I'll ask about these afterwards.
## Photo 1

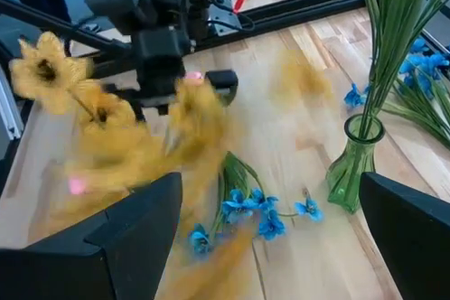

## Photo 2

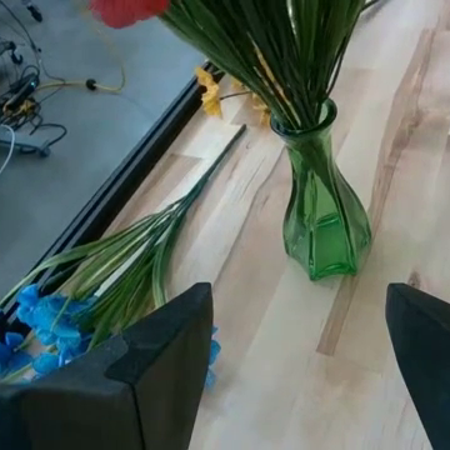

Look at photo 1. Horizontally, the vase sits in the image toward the right.
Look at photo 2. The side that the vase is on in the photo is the right.
